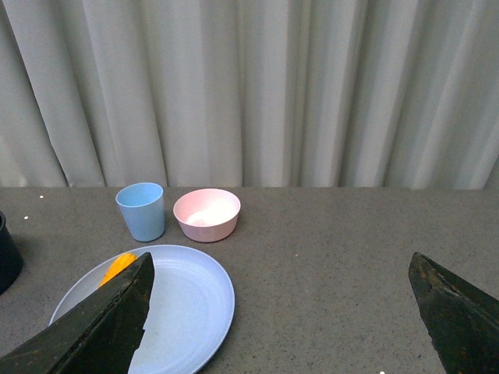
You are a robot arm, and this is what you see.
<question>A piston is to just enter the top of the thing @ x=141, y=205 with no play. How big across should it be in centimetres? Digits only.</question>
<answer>7.5</answer>
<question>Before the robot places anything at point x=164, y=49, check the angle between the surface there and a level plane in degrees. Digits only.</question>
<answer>89</answer>
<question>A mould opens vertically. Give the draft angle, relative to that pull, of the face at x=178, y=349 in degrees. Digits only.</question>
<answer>87</answer>
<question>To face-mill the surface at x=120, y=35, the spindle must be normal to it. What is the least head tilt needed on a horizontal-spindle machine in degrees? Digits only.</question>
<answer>3</answer>
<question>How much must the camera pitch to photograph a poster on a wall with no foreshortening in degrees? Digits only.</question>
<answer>29</answer>
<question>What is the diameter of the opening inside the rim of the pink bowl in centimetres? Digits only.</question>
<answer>11.8</answer>
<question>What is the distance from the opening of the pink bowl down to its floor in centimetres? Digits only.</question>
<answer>4.4</answer>
